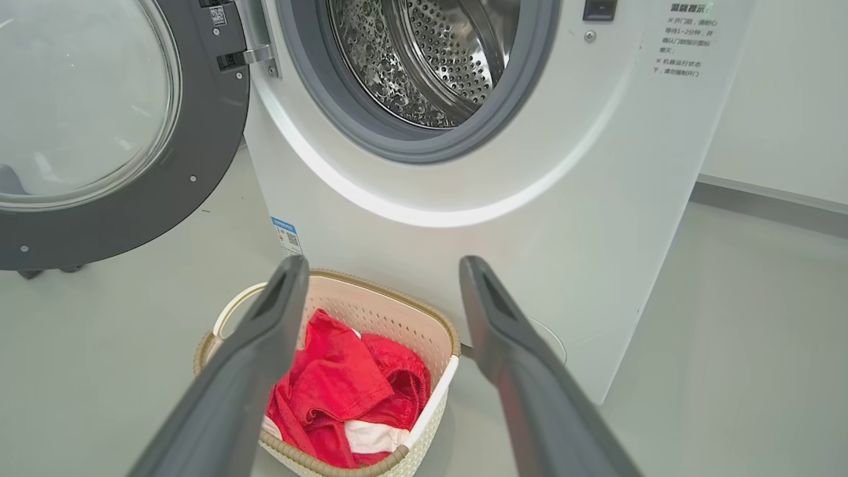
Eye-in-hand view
(1) What's the z-distance of the cream basket from the camera? Round it.
Solution: 0.54m
(2) check: width of the Chinese label located at <688, 32> < 0.05m? Write 1 for yes and 0 for no.
Solution: 1
(3) Distance from the Chinese label located at <688, 32> to the washing machine located at <521, 160>? Round it.
Solution: 0.16m
